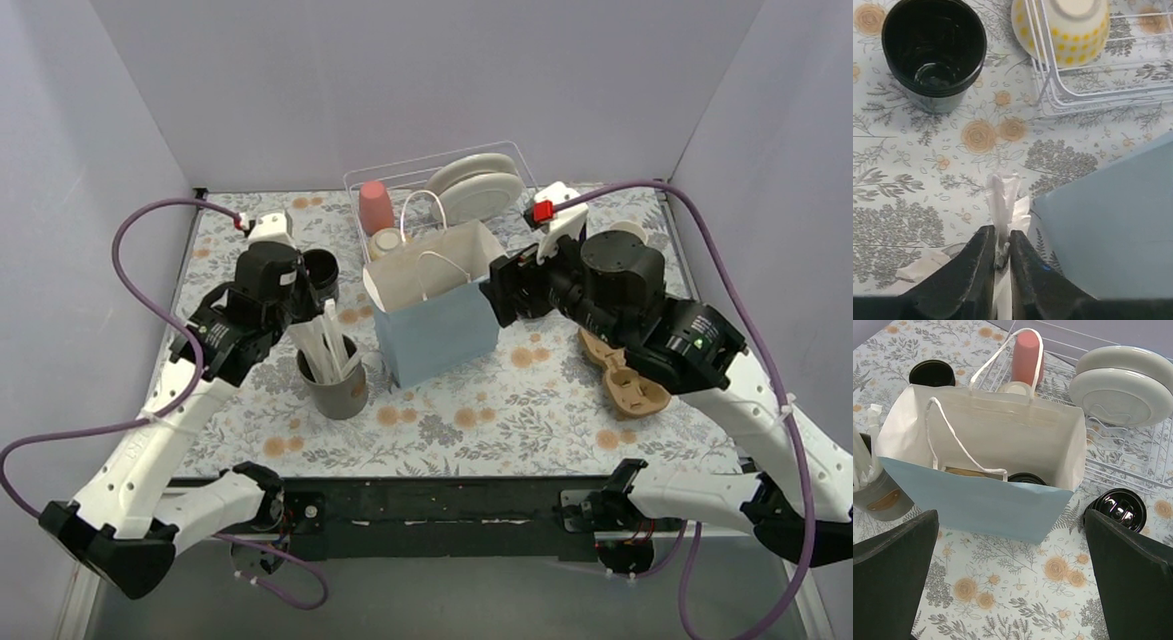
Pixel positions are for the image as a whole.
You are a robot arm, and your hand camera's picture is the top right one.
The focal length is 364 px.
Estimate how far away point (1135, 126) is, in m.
0.46
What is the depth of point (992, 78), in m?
0.43
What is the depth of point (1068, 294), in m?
0.08
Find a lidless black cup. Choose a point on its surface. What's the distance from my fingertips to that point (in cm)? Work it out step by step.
Where the fingertips would meet: pixel (1001, 237), depth ≈ 14.9 cm
Lidless black cup: pixel (934, 47), depth ≈ 37.2 cm
Ahead = object depth − fingertip depth = 37.2 − 14.9 = 22.3 cm
Right of the fingertips ≈ -7.1 cm
Down from the fingertips ≈ -16.9 cm
Total distance = √(ahead² + right² + down²) = √(22.3² + (-7.1)² + (-16.9)²) = 28.9 cm
